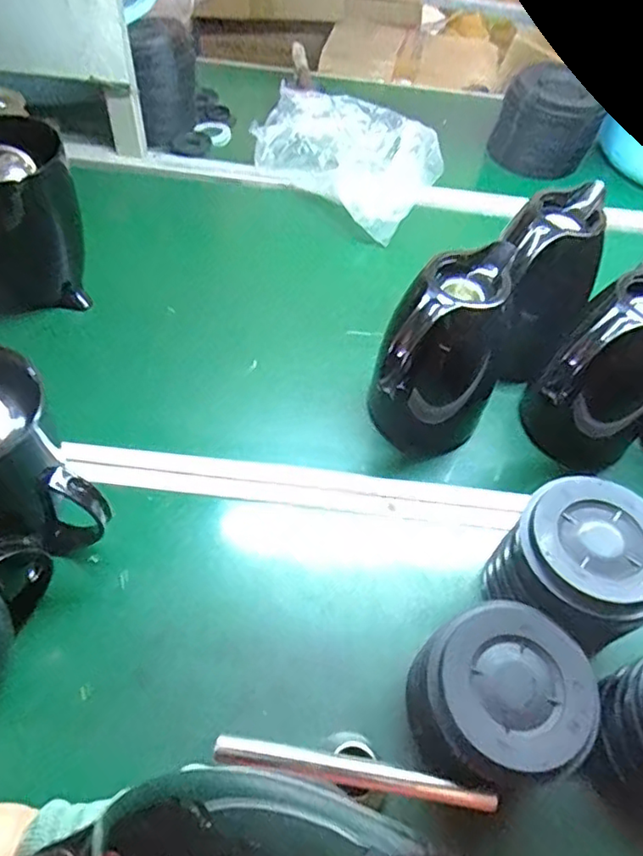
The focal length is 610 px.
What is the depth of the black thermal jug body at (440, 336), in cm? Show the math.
Edges: (466, 250), (415, 457)
Real size ≈ 21.5 cm
Size in the image = sqrt((466 - 415)^2 + (457 - 250)^2) = 213 px
Distance = focal length * real size / size in the image = 610 * 21.5 / 213 = 61.6 cm
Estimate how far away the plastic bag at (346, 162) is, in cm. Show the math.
Edges: (281, 81), (438, 180)
Real size ≈ 28.3 cm
Size in the image = sqrt((438 - 281)^2 + (180 - 81)^2) = 186 px
Distance = focal length * real size / size in the image = 610 * 28.3 / 186 = 92.8 cm
